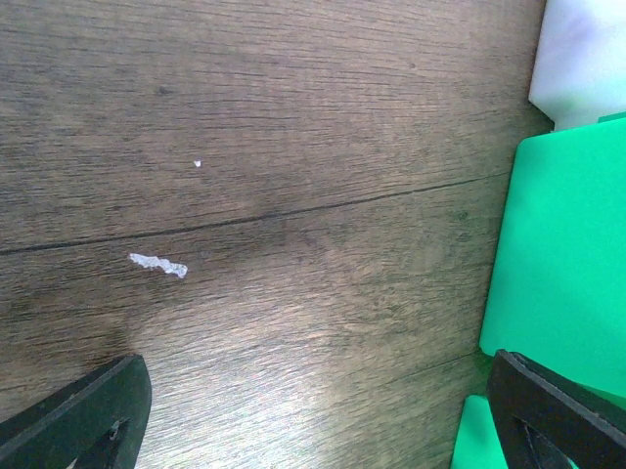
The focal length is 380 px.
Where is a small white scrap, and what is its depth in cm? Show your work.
Position in the image: (147, 261)
Opposite edges: (129, 255), (186, 272)
Span in the image = sqrt((186 - 129)^2 + (272 - 255)^2) = 59 px
Physical span ≈ 1.5 cm
Depth = focal length * physical span / span in the image = 380 * 1.5 / 59 = 9.7 cm
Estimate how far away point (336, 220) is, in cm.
13.0
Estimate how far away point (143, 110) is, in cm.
9.8
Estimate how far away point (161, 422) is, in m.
0.102
